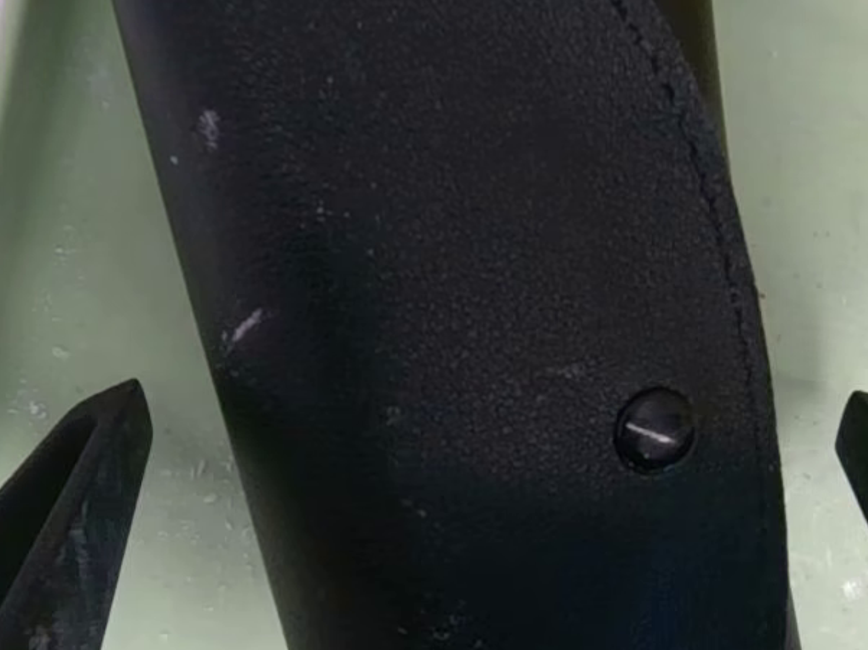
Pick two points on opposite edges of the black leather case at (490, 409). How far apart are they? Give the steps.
True size: about 6.4 cm
Edge pixels: (234, 449), (767, 366)
Size in pixels = sqrt((767 - 234)^2 + (449 - 366)^2) = 539 px
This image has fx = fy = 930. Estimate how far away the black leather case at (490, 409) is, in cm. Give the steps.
Distance = focal length * true size / size in pixels = 930 * 6.4 / 539 = 11.0 cm
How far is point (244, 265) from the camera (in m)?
0.100
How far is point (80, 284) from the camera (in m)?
0.138
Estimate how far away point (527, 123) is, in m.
0.097
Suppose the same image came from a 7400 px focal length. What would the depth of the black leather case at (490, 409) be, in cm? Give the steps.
Distance = focal length * true size / size in pixels = 7400 * 6.4 / 539 = 87.9 cm
